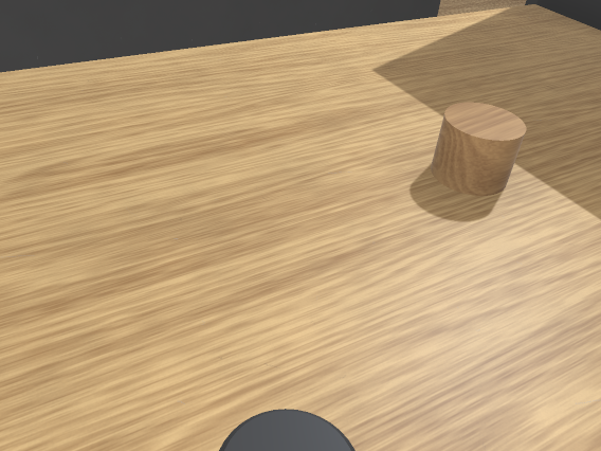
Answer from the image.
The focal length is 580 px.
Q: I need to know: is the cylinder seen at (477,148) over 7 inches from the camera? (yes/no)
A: yes
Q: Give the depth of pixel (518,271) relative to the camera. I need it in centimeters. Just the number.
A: 26.5
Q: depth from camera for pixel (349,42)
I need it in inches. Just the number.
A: 18.9
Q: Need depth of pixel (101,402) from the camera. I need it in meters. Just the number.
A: 0.194
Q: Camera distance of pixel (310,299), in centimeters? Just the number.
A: 24.0
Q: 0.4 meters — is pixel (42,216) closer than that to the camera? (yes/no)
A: yes
